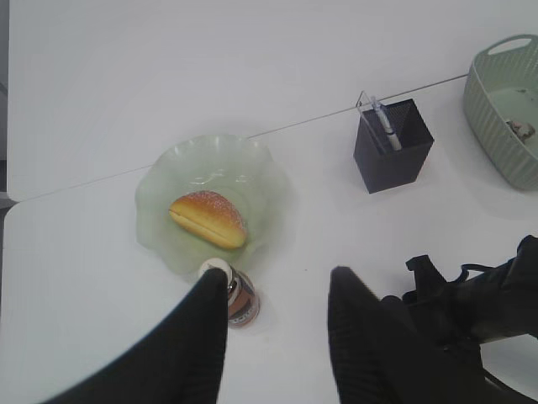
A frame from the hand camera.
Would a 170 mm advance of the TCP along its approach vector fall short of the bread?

Yes

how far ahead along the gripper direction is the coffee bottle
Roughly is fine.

Approximately 270 mm

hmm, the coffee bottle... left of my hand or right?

Left

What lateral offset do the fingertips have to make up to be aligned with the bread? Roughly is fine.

Left 87 mm

